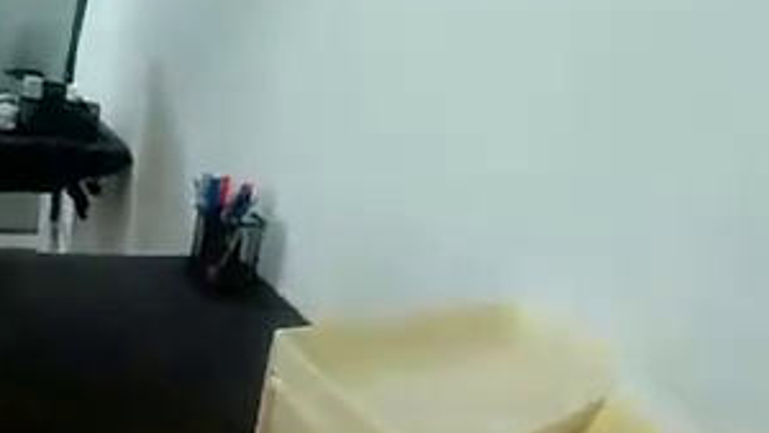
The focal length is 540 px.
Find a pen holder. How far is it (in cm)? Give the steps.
Location: (224, 265)
Edges: (192, 247), (261, 258)
Apparent size = √((261 - 192)² + (258 - 247)²) = 70 px
Real size ≈ 8.9 cm
Depth = focal length × real size / apparent size = 540 × 8.9 / 70 = 68.7 cm
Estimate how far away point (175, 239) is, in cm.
104.2
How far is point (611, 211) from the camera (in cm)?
34.5
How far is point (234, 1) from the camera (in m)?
0.874
